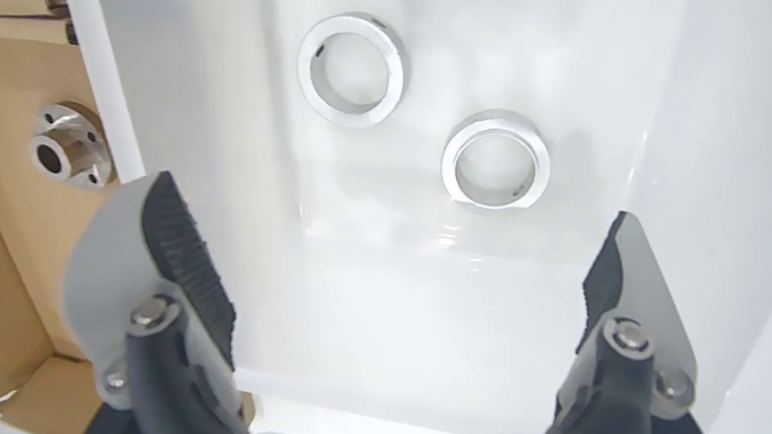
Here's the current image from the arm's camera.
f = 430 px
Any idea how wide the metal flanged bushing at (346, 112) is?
About 5.0 centimeters across.
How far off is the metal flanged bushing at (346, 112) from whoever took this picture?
19.8 centimeters, roughly.
